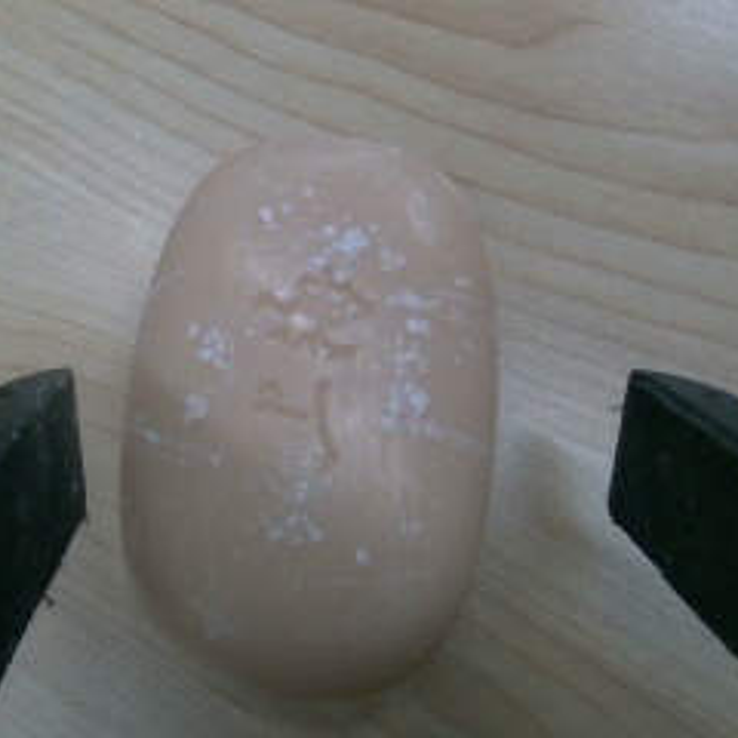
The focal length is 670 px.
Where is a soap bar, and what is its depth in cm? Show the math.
Location: (305, 416)
Edge pixels: (295, 693), (324, 141)
Span in pixels = √((324 - 295)² + (693 - 141)²) = 553 px
Actual span ≈ 8.5 cm
Distance from the camera = focal length · actual span / span in pixels = 670 · 8.5 / 553 = 10.3 cm
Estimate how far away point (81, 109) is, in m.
0.145
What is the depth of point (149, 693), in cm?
11.2
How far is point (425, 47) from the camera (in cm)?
14.2
